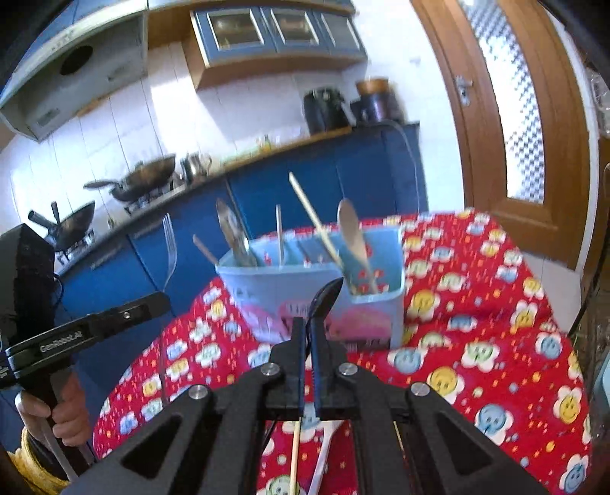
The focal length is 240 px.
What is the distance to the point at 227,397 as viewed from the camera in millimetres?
65

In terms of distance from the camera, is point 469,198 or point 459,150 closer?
point 459,150

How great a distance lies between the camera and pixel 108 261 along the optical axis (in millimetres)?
553

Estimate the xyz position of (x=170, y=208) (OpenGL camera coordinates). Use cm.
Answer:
(-42.7, 17.8, -63.9)

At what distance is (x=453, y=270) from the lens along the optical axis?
0.893ft

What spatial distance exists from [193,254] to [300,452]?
71.2cm

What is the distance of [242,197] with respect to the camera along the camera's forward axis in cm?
76.5

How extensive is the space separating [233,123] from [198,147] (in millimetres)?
243

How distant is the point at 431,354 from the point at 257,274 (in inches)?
7.17

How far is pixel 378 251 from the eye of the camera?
0.23 meters

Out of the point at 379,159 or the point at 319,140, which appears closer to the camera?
the point at 319,140

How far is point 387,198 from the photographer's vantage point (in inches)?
46.70

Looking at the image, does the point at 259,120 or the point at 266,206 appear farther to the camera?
the point at 259,120

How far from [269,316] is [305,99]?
1.31 metres

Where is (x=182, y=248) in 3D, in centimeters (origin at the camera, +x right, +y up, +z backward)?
(-40.8, 5.3, -69.6)

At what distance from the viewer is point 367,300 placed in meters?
0.19

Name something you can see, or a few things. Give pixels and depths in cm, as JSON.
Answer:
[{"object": "pale blue plastic utensil caddy", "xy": [301, 284], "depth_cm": 19.8}, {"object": "dark spoon-shaped utensil", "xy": [326, 301], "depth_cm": 13.1}, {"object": "thin wooden chopstick", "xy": [294, 457], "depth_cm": 14.1}]

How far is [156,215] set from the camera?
61.8 centimetres
